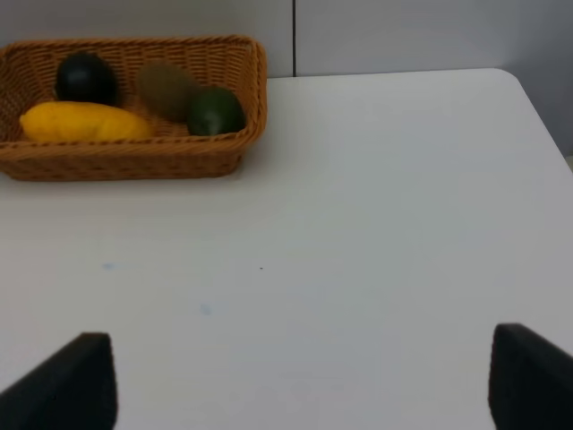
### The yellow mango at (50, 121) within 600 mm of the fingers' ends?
Yes.

